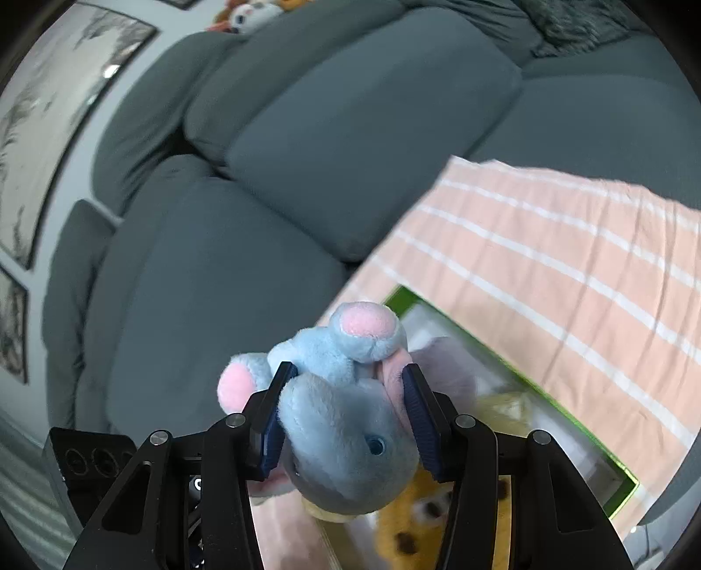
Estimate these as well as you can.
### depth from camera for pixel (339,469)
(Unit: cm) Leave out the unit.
8.2

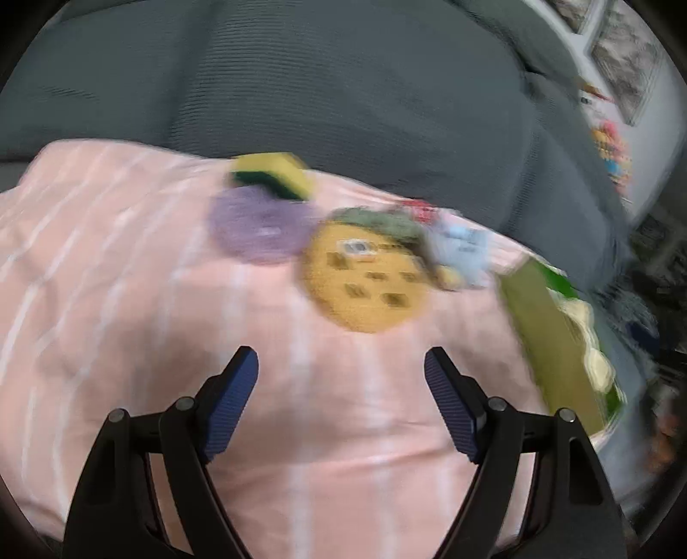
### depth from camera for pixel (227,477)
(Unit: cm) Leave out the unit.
11.0

